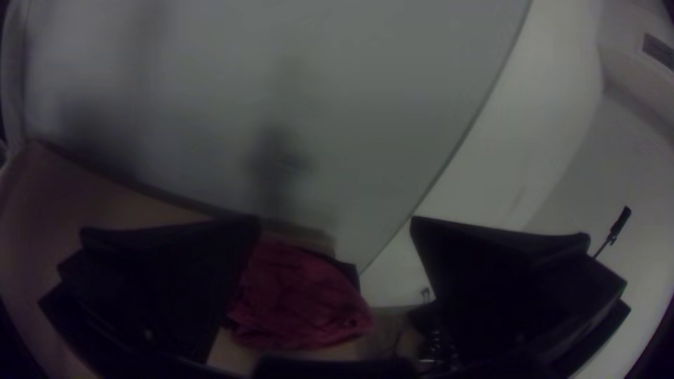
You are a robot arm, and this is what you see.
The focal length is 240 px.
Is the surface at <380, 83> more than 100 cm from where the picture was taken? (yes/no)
no
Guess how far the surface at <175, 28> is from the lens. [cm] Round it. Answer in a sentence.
The surface at <175, 28> sits 41 cm from the camera.
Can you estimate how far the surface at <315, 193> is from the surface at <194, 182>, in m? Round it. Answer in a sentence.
From the surface at <194, 182> to the surface at <315, 193> it is 0.38 m.
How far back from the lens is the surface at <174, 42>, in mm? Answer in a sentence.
Seen from the camera, the surface at <174, 42> lies at a depth of 428 mm.
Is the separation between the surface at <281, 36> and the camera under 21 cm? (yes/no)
no
